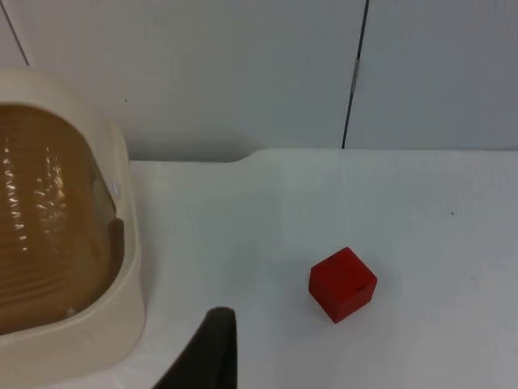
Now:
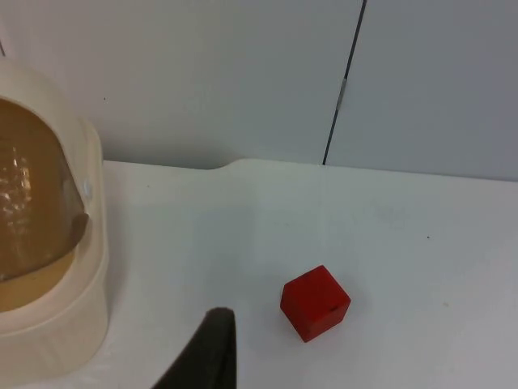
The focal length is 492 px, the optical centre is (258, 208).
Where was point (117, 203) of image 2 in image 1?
[145, 201]
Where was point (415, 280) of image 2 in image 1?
[441, 256]
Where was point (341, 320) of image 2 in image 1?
[369, 299]
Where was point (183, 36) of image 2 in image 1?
[196, 33]
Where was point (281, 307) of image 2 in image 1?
[309, 289]
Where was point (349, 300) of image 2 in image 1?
[376, 279]
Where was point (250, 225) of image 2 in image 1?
[274, 213]
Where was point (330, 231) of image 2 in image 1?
[353, 213]
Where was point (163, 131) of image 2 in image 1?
[183, 128]
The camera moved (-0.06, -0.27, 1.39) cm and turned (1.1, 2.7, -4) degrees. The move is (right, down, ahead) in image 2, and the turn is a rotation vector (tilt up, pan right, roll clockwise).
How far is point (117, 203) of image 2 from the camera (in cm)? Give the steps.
In image 1: (145, 201)
Lens distortion: small
Without the rotation = (145, 201) rotated by (-1.1, -2.7, 4) degrees = (121, 202)
Disparity in x = 121 - 117 = 4 px, too small to triangulate
Depth by eye: about 63.6 cm
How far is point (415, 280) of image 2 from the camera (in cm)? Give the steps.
In image 1: (441, 256)
Lens distortion: small
Without the rotation = (441, 256) rotated by (-1.1, -2.7, 4) degrees = (411, 276)
Disparity in x = 411 - 415 = -4 px, too small to triangulate
Depth by eye: about 58.7 cm
